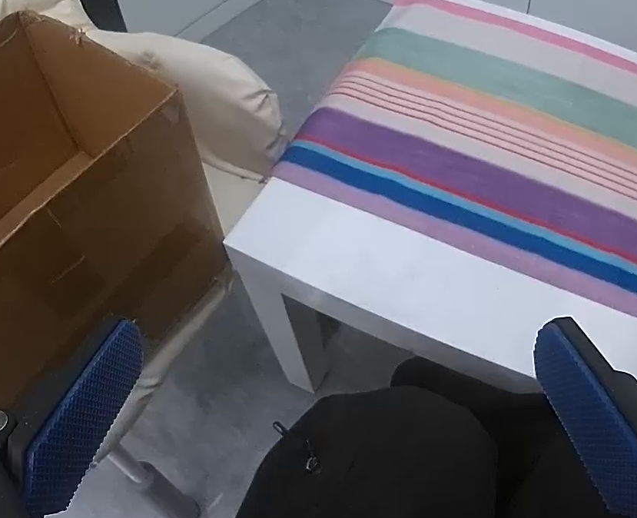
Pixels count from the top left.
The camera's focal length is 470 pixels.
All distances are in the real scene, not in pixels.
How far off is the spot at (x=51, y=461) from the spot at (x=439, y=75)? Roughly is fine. ~22 in
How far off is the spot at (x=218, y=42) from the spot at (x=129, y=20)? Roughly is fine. ~13 in
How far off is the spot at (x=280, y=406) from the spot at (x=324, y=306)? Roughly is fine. ~18 in
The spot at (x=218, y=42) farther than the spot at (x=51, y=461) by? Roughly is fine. ~52 in
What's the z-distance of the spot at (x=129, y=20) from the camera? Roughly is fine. ~44 in
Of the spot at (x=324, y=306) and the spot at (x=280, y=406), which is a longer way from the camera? The spot at (x=280, y=406)
